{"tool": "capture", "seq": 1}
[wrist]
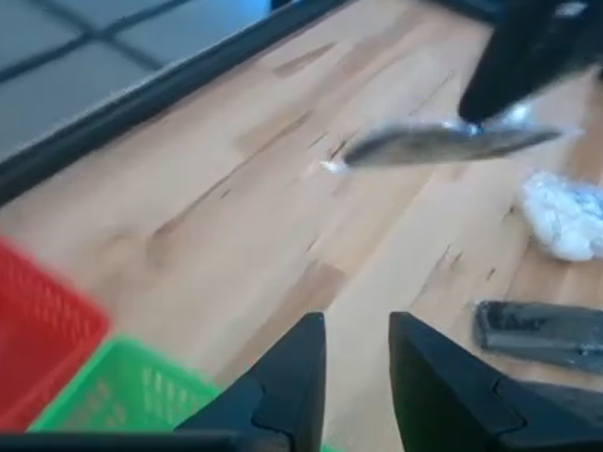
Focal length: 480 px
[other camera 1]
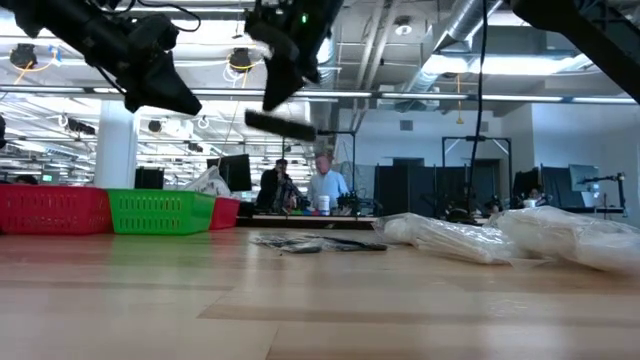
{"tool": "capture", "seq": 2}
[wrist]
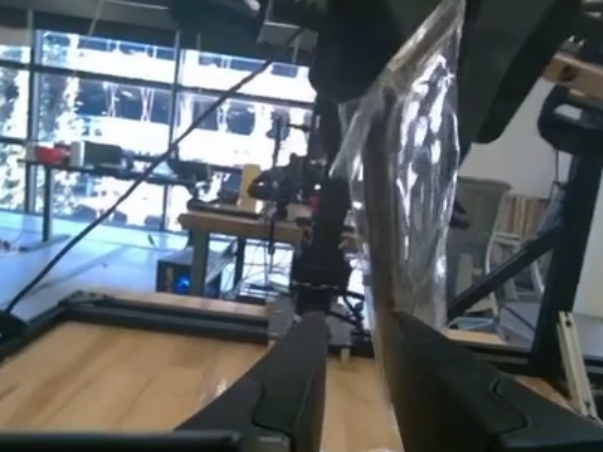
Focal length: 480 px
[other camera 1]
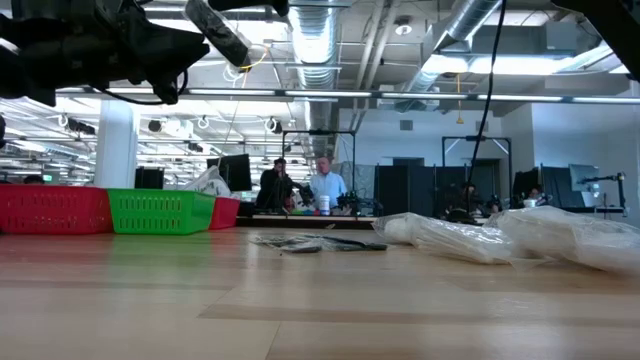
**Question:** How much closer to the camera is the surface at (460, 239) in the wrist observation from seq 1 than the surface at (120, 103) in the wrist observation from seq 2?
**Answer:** 4130 mm

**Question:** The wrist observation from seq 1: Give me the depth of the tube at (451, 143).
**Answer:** 170 mm

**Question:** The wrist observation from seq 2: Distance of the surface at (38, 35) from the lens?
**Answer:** 4451 mm

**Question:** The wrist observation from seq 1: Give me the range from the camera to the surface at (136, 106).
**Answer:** 419 mm

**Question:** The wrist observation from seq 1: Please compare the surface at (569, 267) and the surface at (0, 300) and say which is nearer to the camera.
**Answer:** The surface at (0, 300)

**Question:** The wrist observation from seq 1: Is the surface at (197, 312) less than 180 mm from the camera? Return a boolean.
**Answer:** False

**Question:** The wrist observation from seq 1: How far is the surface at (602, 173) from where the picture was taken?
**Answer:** 455 mm

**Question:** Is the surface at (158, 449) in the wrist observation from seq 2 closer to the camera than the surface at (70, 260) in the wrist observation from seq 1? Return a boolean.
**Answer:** True

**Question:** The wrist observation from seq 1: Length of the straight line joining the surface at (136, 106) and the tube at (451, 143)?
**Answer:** 323 mm

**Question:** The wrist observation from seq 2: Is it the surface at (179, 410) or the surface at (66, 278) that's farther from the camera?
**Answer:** The surface at (66, 278)

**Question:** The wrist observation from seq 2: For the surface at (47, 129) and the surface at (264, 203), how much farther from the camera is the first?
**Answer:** 2461 mm

